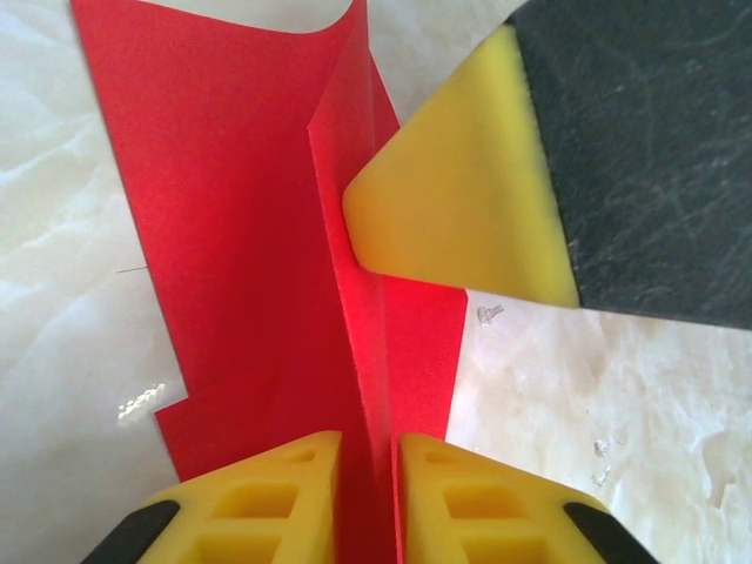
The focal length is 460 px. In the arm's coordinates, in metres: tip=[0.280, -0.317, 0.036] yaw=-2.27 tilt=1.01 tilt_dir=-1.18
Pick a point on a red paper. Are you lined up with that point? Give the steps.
Red paper: at (243, 128)
Going straight down, the gripper lands at: (372, 454)
Error right in the image ≈ -0.029 m
Error up in the image ≈ 0.080 m
Image right, in the arm's axes = (cos(yaw), sin(yaw)) = (cos(-2.27), sin(-2.27)) = (-0.644, -0.765)
Image up, in the arm's axes = (-sin(yaw), cos(yaw)) = (0.765, -0.644)
Move = error right · image right + error up · image up = -0.029 · (-0.644, -0.765) + 0.080 · (0.765, -0.644) = (0.080, -0.029) m
Goal = tip + move = (0.280, -0.317) + (0.080, -0.029) = (0.360, -0.346) m
Distance to move = √(0.080² + (-0.029)²) = 0.085 m
Lined up (within 0.02 m)? 0.085 ≥ 0.02, so no
